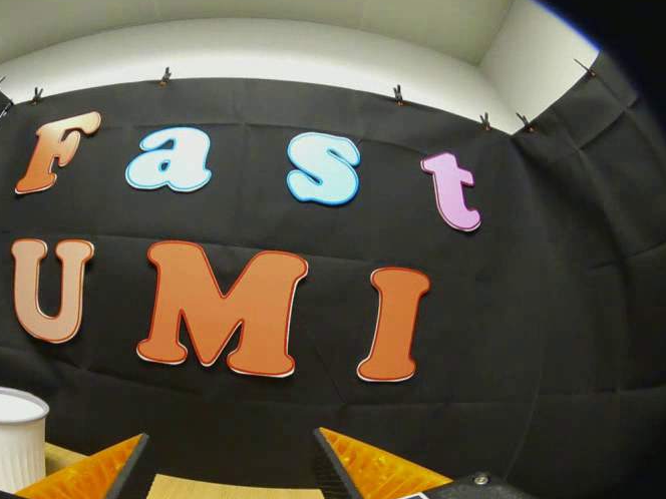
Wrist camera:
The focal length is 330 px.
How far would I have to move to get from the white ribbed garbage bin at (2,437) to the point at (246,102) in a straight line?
approx. 43.1 inches
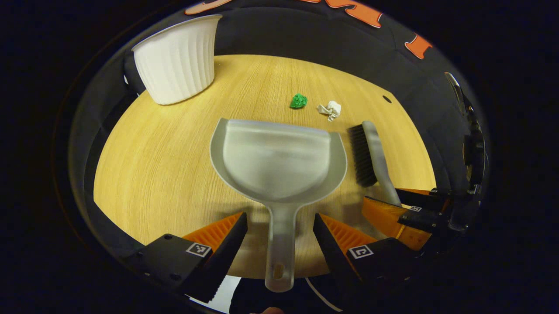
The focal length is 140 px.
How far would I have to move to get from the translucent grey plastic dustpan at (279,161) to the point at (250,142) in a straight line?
approx. 2.0 inches
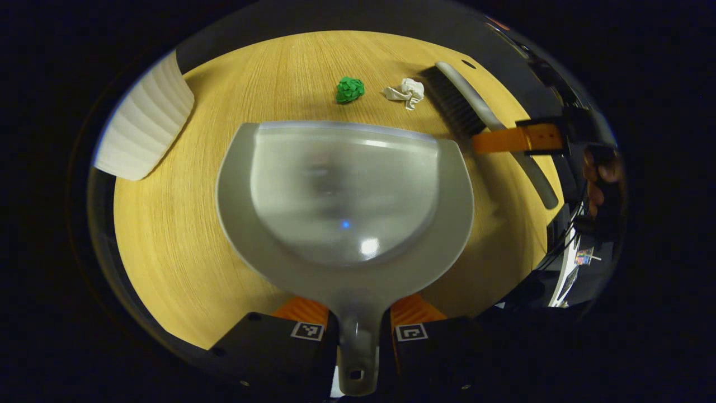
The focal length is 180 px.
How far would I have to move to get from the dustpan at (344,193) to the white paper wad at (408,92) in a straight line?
approx. 5.5 inches
